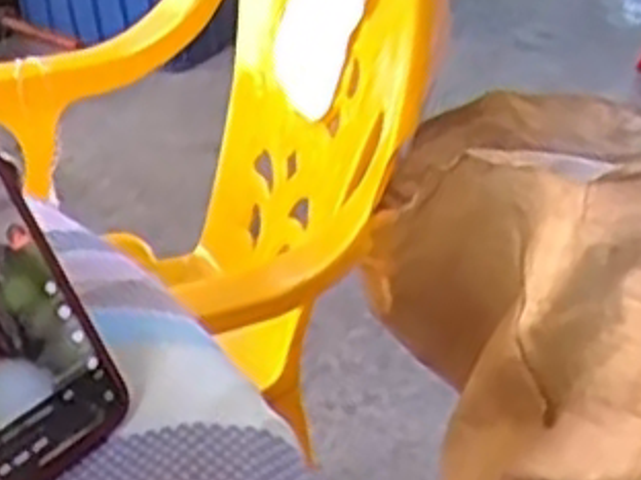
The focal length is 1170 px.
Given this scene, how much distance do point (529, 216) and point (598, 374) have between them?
0.159m

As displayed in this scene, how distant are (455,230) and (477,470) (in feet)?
0.870

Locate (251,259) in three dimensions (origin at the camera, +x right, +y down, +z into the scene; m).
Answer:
(-0.065, 0.018, 1.100)

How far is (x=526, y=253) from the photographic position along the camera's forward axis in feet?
3.167

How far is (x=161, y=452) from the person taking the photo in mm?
459

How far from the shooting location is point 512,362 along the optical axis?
41.07 inches

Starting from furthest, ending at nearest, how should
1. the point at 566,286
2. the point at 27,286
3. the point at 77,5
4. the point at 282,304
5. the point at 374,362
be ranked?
the point at 77,5
the point at 374,362
the point at 566,286
the point at 282,304
the point at 27,286

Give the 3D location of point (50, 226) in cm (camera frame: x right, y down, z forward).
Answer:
(-13.7, -0.7, 58.7)

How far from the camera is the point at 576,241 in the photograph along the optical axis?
0.924m

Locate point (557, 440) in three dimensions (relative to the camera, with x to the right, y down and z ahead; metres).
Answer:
(0.211, 0.179, 1.064)

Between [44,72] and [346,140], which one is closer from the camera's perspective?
[346,140]

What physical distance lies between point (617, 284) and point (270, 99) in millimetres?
323

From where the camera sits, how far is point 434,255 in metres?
1.039

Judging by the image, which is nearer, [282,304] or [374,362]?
[282,304]

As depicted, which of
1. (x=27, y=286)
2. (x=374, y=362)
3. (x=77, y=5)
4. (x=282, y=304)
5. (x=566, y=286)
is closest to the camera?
(x=27, y=286)

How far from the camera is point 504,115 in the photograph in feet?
3.364

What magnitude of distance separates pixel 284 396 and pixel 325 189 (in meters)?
0.190

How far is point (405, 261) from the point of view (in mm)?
1059

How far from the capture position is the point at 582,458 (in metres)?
1.042

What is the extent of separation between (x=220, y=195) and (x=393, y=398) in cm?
49.1

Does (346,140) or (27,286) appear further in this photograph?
(346,140)

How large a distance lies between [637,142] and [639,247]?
0.302ft

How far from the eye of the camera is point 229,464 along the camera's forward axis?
1.506 ft
